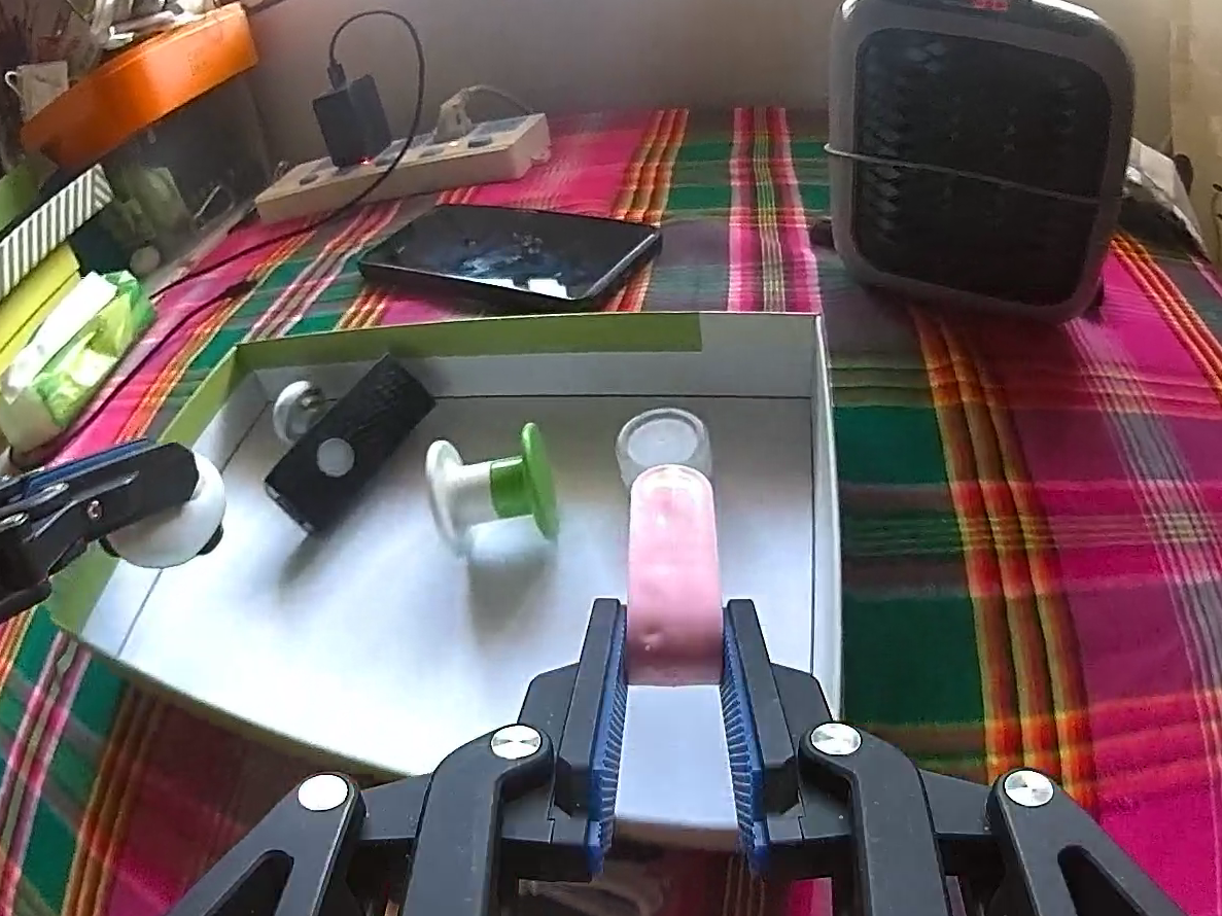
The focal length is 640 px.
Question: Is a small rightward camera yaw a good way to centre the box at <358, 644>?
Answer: No.

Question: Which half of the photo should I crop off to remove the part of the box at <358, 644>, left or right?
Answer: Left.

